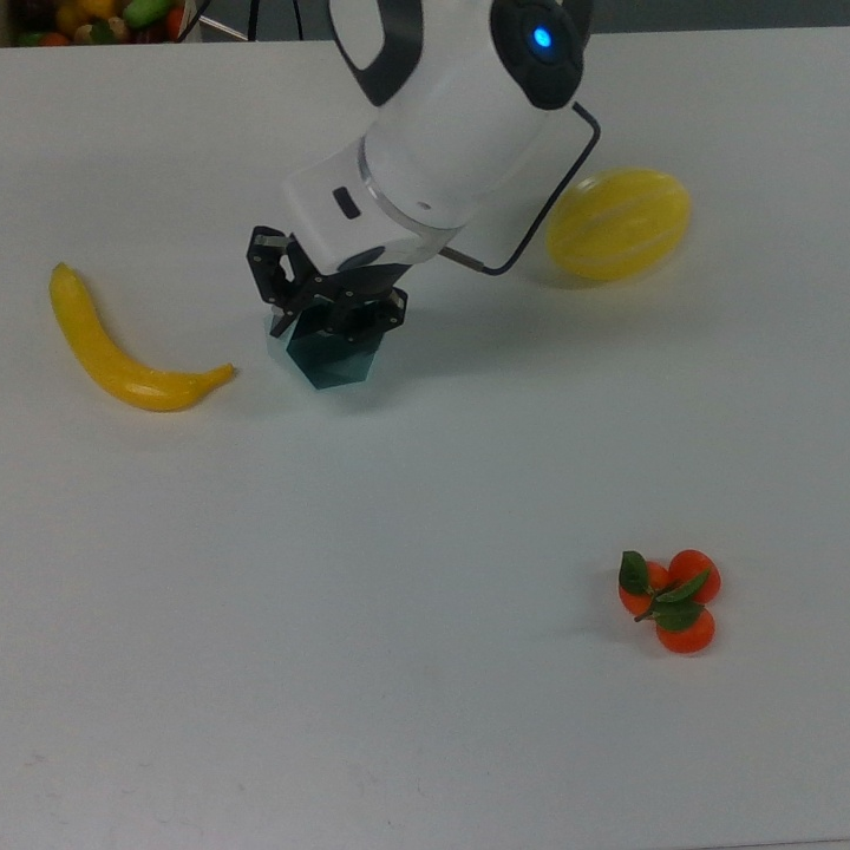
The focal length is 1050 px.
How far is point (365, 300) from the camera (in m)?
0.790
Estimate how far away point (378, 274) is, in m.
0.724
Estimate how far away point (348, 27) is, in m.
0.628
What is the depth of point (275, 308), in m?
0.831
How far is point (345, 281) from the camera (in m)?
0.732
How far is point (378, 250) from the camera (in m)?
0.669
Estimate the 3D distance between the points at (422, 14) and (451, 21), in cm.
2.7
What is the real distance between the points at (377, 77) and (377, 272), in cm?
14.0
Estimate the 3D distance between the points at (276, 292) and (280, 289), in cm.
0.7
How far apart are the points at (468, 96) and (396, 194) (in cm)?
9.0
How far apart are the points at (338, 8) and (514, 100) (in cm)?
14.1
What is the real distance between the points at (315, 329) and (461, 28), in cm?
32.2
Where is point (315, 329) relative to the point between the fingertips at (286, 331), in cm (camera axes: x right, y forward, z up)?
2.7, -1.8, -0.1
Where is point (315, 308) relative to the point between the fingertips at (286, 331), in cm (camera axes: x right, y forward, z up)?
2.9, -2.9, 1.5
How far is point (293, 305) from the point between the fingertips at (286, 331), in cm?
5.6
